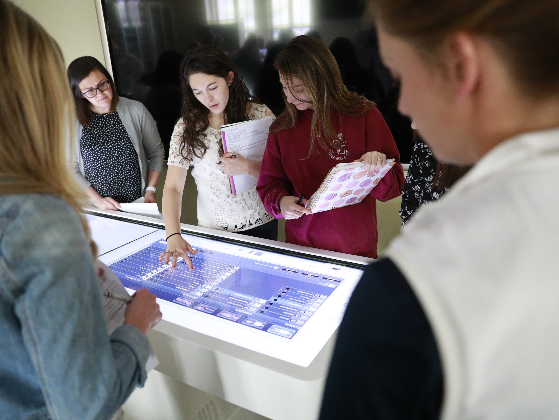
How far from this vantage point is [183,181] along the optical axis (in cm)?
154

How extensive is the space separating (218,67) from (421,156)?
0.82 m

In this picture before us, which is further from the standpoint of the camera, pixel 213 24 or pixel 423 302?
pixel 213 24

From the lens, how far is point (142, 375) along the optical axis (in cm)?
64

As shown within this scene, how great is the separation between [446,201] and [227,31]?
253 centimetres

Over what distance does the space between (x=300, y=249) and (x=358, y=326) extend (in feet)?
3.08

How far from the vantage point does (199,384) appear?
908mm

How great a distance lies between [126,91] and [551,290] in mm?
3201

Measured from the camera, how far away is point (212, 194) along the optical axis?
5.45 ft

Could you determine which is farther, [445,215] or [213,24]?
[213,24]

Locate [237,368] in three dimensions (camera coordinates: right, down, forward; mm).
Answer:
(-88, 329, 827)

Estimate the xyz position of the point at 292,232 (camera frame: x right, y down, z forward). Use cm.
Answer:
(5, 9, 156)

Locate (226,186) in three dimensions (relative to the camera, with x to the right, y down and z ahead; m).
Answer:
(-0.22, -0.10, 1.65)

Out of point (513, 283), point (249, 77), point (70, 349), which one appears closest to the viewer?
point (513, 283)

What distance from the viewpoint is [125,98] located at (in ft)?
6.99

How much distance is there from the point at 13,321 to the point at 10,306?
1.0 inches

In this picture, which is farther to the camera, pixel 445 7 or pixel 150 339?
pixel 150 339

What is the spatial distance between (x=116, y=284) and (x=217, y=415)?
0.75 metres

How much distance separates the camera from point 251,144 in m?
1.57

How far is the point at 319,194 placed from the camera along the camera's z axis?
1187 millimetres

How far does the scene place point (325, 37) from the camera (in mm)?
2284

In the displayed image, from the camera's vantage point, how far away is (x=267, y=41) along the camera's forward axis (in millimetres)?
2476

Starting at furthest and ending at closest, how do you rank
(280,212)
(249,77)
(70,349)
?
(249,77) > (280,212) > (70,349)
